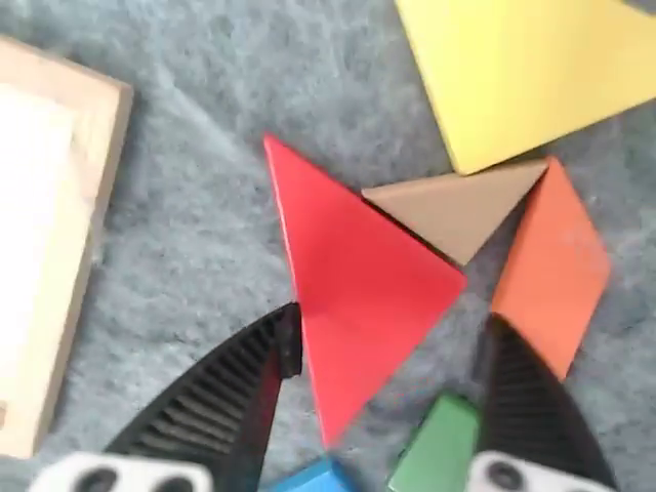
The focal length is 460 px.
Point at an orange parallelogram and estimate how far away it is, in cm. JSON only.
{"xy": [554, 269], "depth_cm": 12.9}
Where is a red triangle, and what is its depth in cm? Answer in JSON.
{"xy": [358, 283], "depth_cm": 12.9}
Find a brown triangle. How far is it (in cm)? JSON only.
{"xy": [457, 210], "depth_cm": 12.5}
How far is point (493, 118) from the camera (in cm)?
11.5
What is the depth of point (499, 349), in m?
0.106
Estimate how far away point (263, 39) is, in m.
0.118
